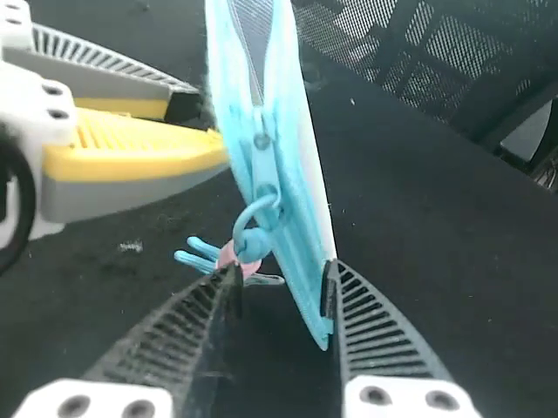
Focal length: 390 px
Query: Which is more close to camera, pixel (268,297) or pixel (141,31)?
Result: pixel (268,297)
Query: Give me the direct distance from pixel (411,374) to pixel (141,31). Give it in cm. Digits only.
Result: 49.1
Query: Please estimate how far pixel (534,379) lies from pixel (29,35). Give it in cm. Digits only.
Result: 34.3
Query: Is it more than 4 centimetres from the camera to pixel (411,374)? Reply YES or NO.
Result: YES
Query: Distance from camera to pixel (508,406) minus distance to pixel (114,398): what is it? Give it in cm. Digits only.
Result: 18.7
